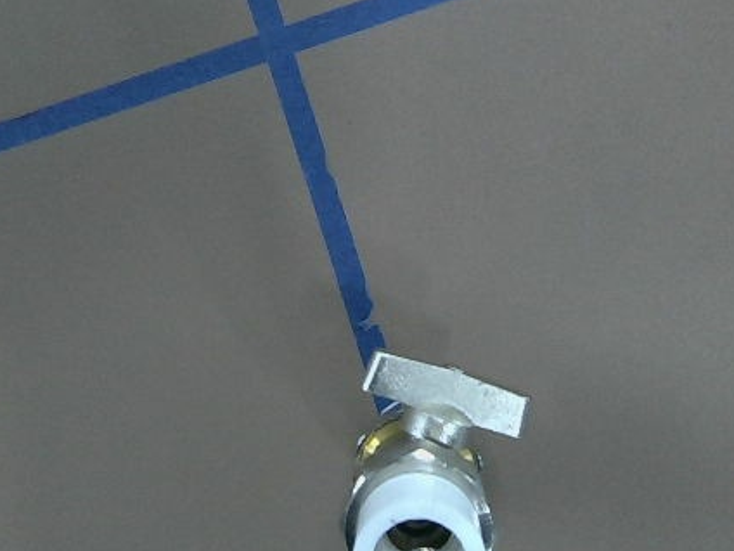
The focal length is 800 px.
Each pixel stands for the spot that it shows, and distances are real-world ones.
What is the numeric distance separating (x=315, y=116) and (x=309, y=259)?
51mm

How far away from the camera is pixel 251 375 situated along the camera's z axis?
294 millimetres

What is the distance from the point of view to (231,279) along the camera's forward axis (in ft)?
0.951

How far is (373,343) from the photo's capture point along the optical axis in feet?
0.947

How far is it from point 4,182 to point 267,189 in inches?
3.82

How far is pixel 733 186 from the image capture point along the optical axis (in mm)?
274

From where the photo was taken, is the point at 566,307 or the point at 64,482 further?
the point at 64,482

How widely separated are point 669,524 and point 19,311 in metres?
0.248

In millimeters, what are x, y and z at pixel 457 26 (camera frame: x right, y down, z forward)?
(32, -86, 273)

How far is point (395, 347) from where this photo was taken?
0.948ft

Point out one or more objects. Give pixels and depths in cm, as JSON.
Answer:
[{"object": "PPR valve", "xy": [414, 510], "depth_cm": 20.7}]

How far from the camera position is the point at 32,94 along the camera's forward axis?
286 mm

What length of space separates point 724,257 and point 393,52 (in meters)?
0.135

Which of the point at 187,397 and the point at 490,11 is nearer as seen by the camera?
the point at 490,11

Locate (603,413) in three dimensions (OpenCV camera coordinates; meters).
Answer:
(0.084, 0.049, 0.287)

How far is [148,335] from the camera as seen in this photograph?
29.4 cm

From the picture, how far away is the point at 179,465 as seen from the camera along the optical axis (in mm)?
300
